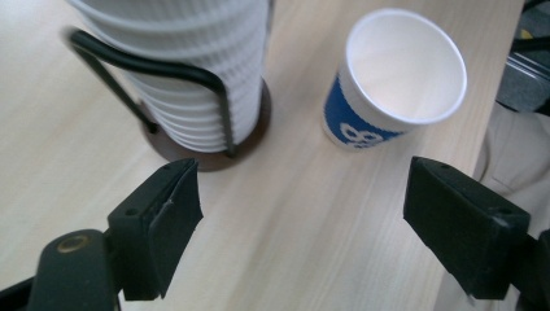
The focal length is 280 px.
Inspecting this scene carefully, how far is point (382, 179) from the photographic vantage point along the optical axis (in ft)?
0.804

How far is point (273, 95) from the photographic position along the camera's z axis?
254 millimetres

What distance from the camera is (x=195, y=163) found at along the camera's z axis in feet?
0.302

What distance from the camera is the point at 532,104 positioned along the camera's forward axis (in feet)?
3.883

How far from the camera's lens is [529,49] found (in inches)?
46.84

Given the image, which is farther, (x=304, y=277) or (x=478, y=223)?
(x=304, y=277)

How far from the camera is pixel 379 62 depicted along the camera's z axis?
208 mm

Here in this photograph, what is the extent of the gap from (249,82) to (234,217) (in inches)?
4.44

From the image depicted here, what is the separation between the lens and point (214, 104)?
0.142 metres

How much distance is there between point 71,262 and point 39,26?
0.281 m

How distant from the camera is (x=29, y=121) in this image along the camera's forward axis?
219 mm

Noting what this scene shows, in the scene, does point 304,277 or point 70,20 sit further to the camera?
point 70,20

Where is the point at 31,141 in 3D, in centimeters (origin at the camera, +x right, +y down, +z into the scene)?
(-18.8, -1.1, 21.6)

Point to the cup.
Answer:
(396,80)

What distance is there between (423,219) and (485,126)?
10.06 inches

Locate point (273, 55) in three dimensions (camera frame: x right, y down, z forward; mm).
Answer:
(-2, -95, 265)

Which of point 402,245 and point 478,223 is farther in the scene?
point 402,245

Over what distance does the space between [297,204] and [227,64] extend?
0.140 meters
